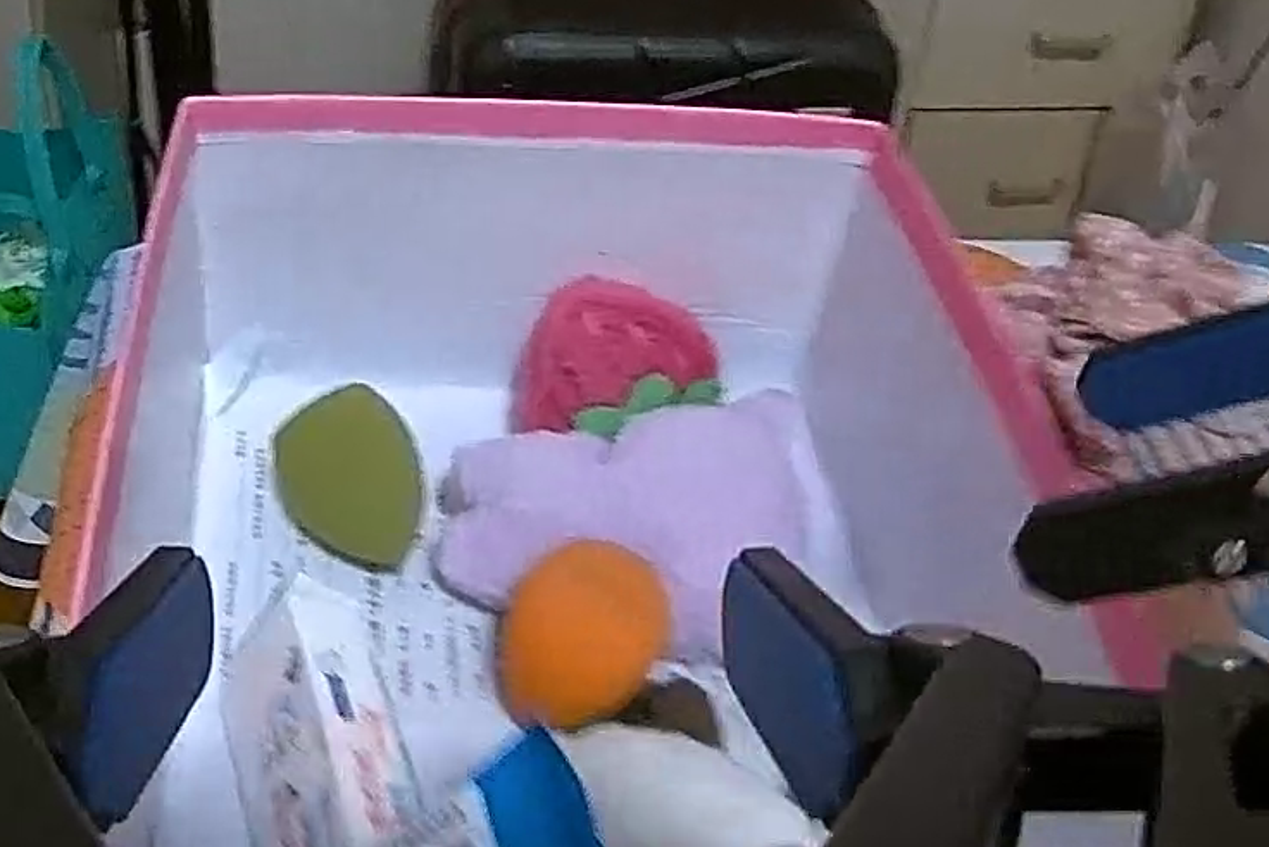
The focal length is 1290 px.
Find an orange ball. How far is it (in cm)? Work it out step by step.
Pixel: (588, 628)
Opposite edges: (497, 635), (671, 635)
Size in pixels = 671 − 497 = 174 px
Real size ≈ 4.2 cm
Depth = focal length × real size ÷ size in pixels = 1290 × 4.2 ÷ 174 = 31.1 cm
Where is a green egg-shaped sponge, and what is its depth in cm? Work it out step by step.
Pixel: (350, 478)
Opposite edges: (317, 397), (387, 572)
Size in pixels = √((387 − 317)² + (572 − 397)²) = 188 px
Real size ≈ 5.2 cm
Depth = focal length × real size ÷ size in pixels = 1290 × 5.2 ÷ 188 = 35.7 cm
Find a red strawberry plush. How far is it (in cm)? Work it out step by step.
Pixel: (614, 340)
Opposite edges: (520, 353), (720, 361)
Size in pixels = √((720 − 520)² + (361 − 353)²) = 200 px
Real size ≈ 6.2 cm
Depth = focal length × real size ÷ size in pixels = 1290 × 6.2 ÷ 200 = 40.0 cm
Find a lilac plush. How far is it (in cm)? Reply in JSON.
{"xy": [631, 487], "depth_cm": 34.4}
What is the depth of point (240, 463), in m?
0.38
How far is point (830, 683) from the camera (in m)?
0.11
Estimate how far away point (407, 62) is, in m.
1.14
